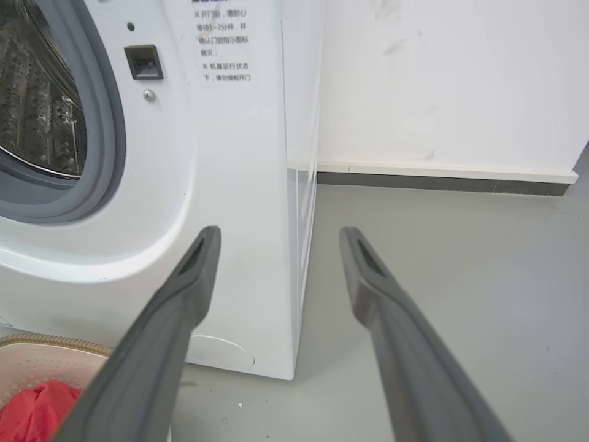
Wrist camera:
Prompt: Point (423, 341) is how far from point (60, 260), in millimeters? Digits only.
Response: 453

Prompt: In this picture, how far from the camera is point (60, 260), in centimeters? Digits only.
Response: 37.1

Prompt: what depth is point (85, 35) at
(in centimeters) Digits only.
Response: 19.1

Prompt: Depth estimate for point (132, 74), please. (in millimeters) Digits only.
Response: 202

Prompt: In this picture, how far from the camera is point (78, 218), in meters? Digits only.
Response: 0.314

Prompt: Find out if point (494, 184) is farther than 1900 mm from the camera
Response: No.

